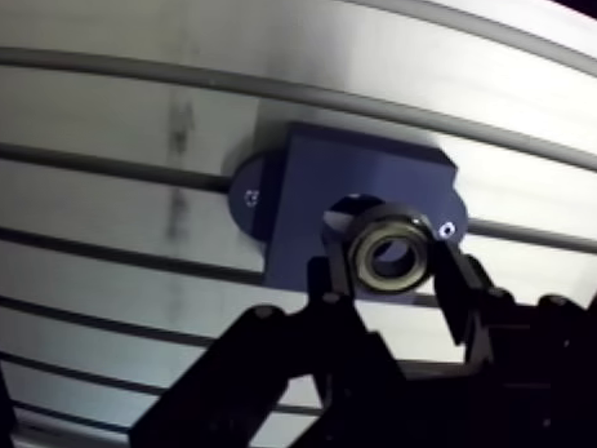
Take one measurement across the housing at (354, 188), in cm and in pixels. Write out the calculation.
Actual size ≈ 10.4 cm
Edge pixels: (237, 227), (448, 158)
Size in pixels = √((448 − 237)² + (227 − 158)²) = 222 px
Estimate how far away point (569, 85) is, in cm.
22.0
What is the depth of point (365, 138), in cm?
22.0
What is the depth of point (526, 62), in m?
0.214
